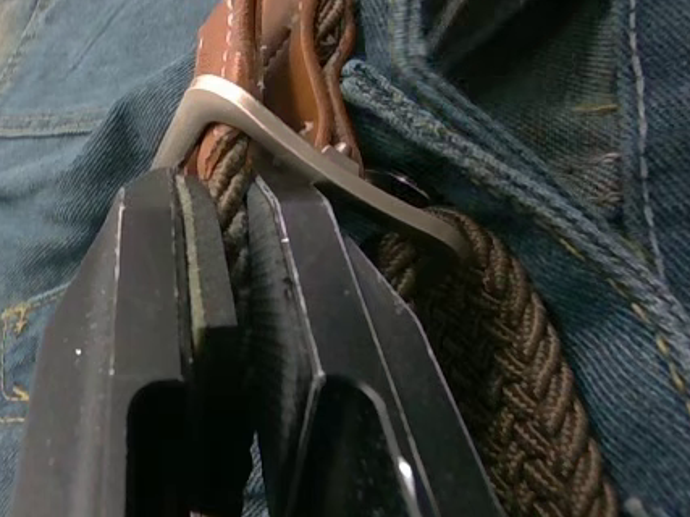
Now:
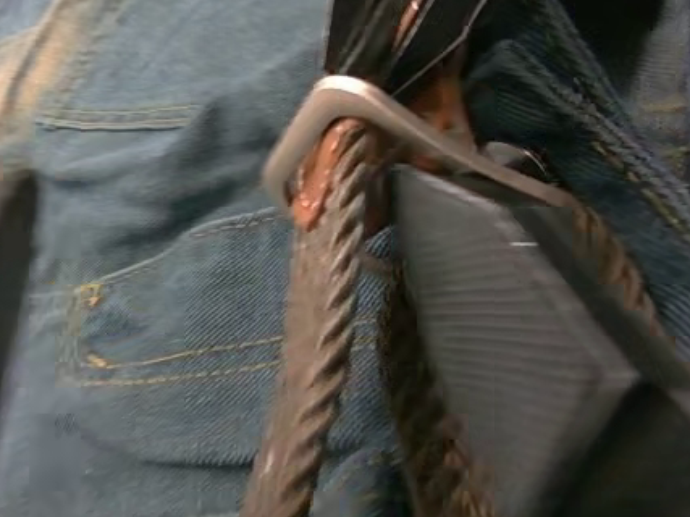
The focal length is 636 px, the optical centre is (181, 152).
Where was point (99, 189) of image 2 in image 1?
[21, 205]
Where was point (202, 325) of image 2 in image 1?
hidden
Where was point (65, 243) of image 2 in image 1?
out of view
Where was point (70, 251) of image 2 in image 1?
out of view
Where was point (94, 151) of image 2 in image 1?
[20, 161]
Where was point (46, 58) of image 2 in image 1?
out of view
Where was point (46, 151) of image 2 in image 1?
out of view
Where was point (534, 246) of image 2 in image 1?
on the gripper
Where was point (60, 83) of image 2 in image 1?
out of view
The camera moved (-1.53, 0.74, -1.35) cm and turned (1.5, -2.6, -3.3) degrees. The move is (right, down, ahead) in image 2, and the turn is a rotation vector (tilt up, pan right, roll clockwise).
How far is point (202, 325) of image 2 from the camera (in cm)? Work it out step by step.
Same point in image 1: hidden, so can't triangulate
Estimated depth ≈ 17.1 cm
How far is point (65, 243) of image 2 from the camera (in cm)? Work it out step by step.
Same point in image 1: out of view, so can't triangulate
Estimated depth ≈ 24.0 cm
